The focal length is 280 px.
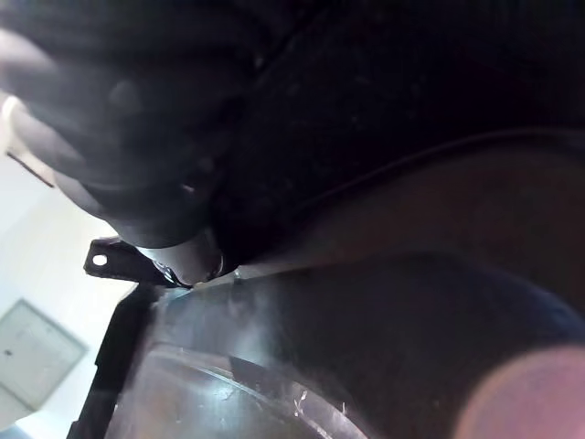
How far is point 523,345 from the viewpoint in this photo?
0.227 ft

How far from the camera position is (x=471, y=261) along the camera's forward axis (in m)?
0.078

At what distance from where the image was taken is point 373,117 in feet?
0.243

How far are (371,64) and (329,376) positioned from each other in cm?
8.8

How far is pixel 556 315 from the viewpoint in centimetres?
6.8

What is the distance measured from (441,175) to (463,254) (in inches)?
0.94

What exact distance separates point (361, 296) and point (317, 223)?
28 mm

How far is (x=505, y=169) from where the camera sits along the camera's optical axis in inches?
2.99

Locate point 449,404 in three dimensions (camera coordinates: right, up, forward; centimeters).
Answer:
(4.2, -4.5, 7.1)

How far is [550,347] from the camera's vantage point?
0.223ft

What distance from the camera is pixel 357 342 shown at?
85 mm

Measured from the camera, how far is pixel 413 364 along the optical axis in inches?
3.02

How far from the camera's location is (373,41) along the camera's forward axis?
5.5 cm

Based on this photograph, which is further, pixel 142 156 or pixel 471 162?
pixel 471 162

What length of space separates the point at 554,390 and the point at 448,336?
25 millimetres

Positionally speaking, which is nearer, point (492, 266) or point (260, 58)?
point (260, 58)

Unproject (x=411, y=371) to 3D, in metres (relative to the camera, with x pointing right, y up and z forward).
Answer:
(0.035, -0.039, 0.077)

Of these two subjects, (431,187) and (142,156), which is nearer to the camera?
(142,156)

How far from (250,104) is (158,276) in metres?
0.075

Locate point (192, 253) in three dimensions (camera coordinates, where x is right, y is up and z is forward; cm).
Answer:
(-3.0, -0.8, 8.8)

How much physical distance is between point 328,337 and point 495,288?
4.9 centimetres
